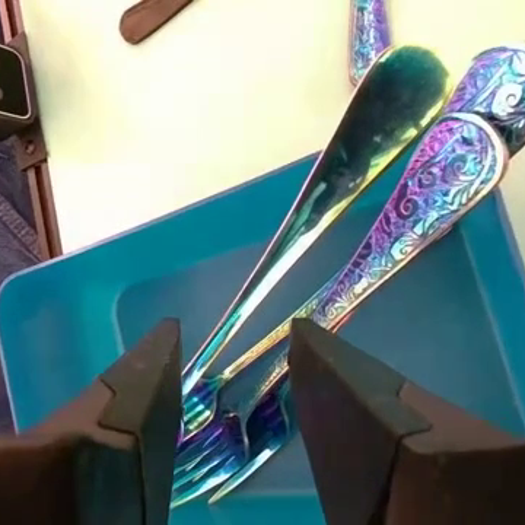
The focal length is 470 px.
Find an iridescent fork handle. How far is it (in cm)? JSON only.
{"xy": [369, 29], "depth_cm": 18.0}
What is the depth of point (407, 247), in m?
0.12
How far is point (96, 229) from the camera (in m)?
0.26
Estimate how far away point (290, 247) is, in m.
0.14
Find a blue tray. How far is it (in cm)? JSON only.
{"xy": [448, 323], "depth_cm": 17.3}
